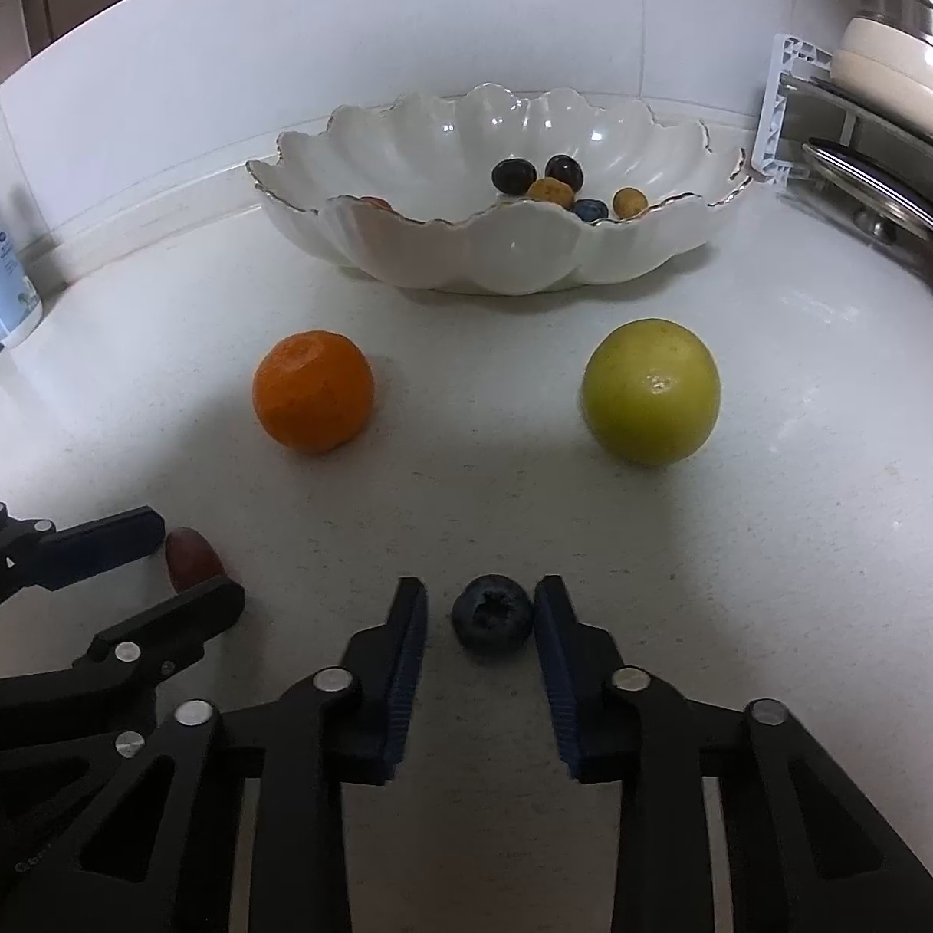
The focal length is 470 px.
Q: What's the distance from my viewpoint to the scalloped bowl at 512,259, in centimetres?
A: I'd say 16.5 centimetres.
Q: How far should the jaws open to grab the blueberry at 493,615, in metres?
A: Maybe 0.022 metres.
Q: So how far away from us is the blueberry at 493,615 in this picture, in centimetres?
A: 11.9 centimetres or so.
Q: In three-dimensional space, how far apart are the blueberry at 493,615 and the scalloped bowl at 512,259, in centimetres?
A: 12.4 centimetres or so.
